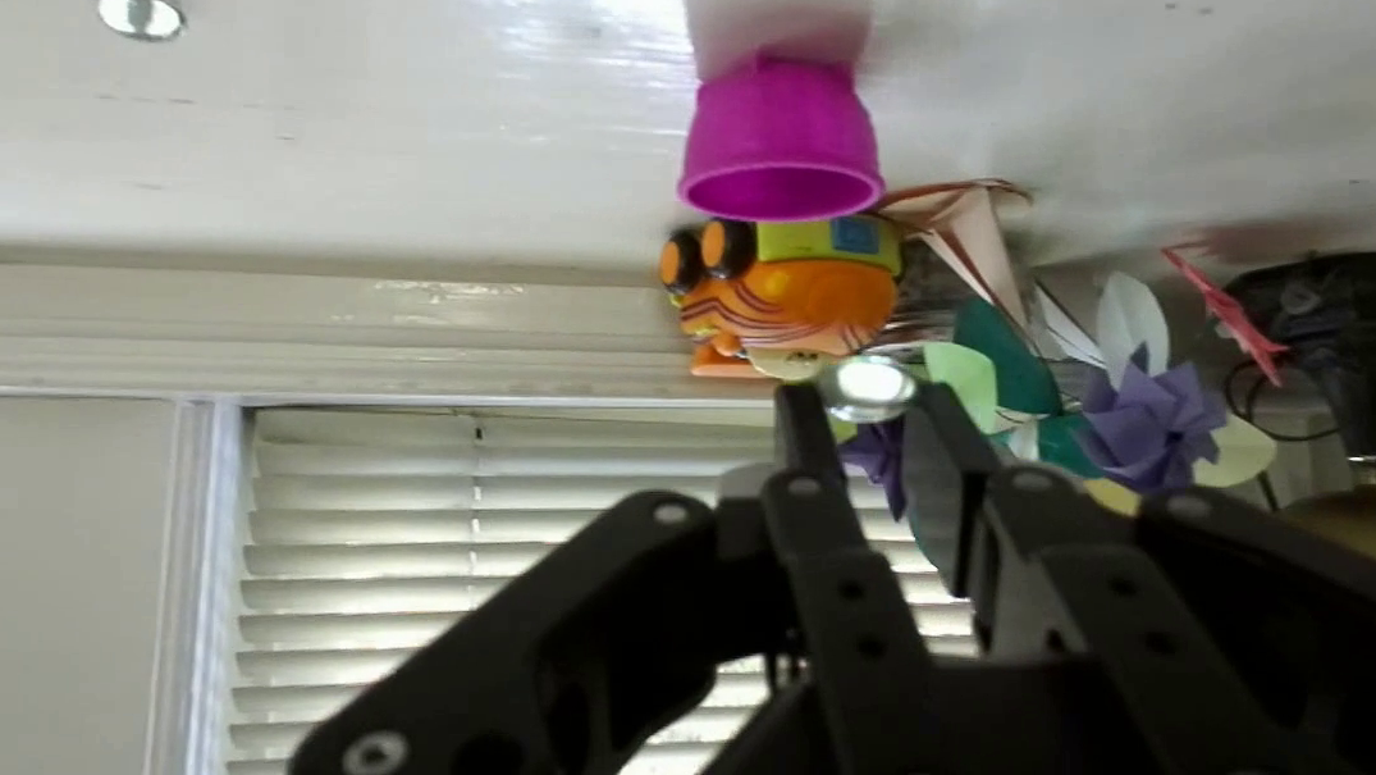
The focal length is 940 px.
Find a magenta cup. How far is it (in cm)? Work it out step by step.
Position in the image: (781, 136)
Edge pixels: (688, 140), (874, 140)
Size in pixels = 874 − 688 = 186 px
Physical size ≈ 5.1 cm
Depth = focal length × physical size / size in pixels = 940 × 5.1 / 186 = 25.8 cm
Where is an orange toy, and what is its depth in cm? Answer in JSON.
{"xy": [781, 286], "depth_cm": 39.2}
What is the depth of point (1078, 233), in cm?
44.7
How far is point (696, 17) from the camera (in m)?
0.234
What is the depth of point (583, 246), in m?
0.470
